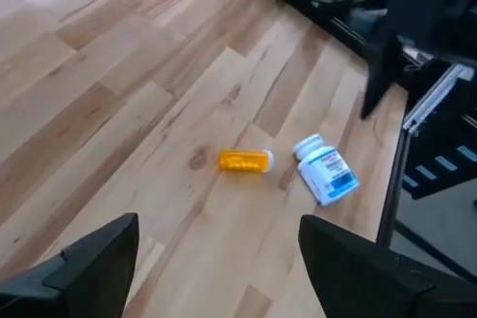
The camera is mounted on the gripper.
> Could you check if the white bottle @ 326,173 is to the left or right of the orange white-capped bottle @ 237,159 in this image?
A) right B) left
A
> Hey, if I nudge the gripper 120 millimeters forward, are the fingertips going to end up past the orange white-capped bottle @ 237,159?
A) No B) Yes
A
